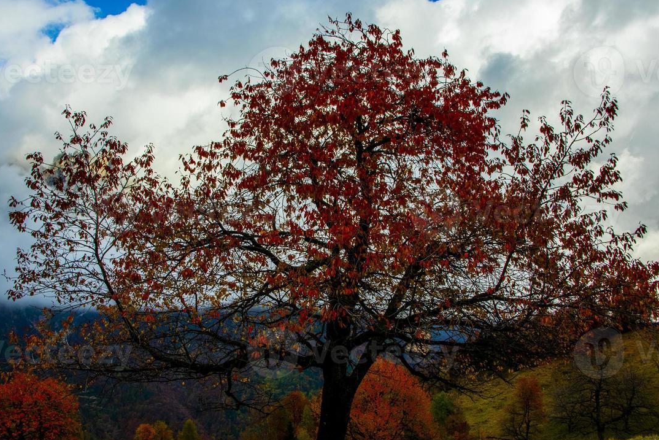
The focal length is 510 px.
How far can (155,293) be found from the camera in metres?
11.0

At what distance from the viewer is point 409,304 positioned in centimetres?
1093

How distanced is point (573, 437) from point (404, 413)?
72.4 feet

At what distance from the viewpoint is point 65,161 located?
11596 millimetres

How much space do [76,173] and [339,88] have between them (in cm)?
629

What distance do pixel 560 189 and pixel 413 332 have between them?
4692 mm

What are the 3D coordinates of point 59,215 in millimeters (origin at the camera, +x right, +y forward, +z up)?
(-6102, 11386, 113)

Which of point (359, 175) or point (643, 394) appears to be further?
point (643, 394)

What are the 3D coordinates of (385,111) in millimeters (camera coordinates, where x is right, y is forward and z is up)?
(1313, 12272, 2585)

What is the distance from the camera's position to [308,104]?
470 inches

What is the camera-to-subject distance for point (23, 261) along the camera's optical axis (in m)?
11.3

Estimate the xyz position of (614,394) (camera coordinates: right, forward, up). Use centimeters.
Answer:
(2892, 5238, -1770)

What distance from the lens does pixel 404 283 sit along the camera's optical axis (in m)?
10.9

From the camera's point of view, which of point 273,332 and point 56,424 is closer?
point 273,332

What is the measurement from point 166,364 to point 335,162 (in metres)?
6.43

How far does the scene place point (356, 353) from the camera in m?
14.4

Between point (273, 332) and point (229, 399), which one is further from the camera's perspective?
point (229, 399)

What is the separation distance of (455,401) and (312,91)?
68.5 metres

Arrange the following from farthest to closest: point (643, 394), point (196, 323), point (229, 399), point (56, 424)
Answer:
point (643, 394) → point (56, 424) → point (229, 399) → point (196, 323)

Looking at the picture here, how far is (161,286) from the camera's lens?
10914mm

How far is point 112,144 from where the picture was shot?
12.0 metres

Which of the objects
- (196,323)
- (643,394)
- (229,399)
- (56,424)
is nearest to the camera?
(196,323)

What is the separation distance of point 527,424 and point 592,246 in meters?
50.8
